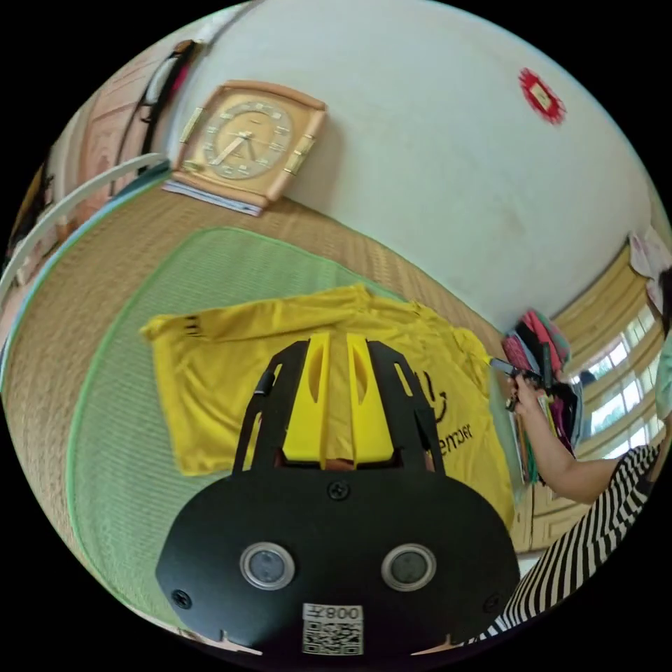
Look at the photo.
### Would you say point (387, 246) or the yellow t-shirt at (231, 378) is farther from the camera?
point (387, 246)

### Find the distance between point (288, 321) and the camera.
approximately 27.9 cm

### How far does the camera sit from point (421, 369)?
approximately 37.5 cm

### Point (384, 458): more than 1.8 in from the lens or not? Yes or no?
yes

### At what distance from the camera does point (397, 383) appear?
approximately 8.7 cm

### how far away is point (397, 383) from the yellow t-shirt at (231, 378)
approximately 18.8 cm

